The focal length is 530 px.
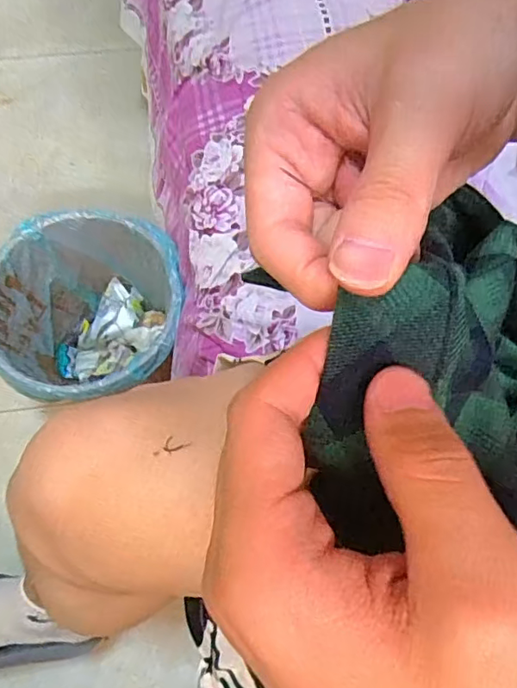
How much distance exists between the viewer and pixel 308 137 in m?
0.154

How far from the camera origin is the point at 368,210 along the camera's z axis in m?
0.136

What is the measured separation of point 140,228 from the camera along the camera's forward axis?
712 mm

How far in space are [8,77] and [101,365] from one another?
661 mm

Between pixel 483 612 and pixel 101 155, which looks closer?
pixel 483 612

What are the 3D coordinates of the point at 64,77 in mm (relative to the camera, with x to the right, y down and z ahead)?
(-399, -550, 1093)

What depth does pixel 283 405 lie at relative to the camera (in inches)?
5.16

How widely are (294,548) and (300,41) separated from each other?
0.610m

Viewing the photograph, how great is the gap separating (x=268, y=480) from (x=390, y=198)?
77mm

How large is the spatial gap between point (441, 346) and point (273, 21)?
0.576 metres

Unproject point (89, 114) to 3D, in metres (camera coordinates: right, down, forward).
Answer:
(-0.342, -0.464, 1.075)

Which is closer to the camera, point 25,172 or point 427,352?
point 427,352

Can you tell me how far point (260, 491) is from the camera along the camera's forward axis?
4.55 inches

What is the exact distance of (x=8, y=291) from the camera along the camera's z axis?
28.30 inches

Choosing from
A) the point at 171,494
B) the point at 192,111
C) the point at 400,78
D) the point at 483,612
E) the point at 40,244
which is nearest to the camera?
the point at 483,612

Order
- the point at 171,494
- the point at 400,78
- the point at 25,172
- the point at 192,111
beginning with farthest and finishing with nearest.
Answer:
the point at 25,172 → the point at 192,111 → the point at 171,494 → the point at 400,78

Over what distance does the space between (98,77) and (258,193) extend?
3.677ft

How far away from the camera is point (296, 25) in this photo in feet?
1.921

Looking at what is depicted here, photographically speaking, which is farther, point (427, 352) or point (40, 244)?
point (40, 244)

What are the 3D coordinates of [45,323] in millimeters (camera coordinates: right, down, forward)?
(-322, -31, 803)

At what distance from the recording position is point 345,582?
0.106m

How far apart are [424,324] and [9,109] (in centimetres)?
116.3

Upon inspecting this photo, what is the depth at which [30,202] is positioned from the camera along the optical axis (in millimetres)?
1016
